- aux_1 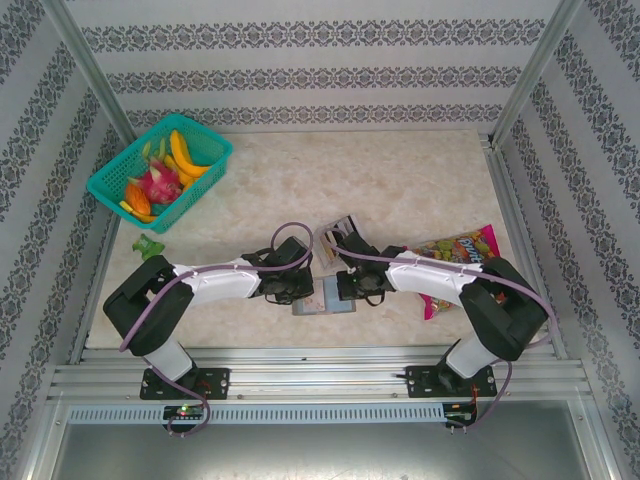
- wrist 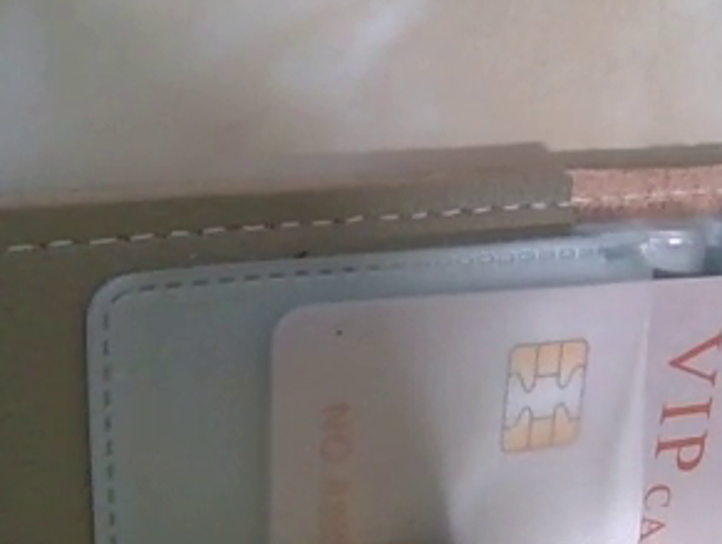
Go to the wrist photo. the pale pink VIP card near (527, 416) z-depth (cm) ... 9.5
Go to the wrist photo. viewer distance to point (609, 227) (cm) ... 9.6
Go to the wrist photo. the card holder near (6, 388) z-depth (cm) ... 8.1
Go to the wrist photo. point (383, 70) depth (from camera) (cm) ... 8.5
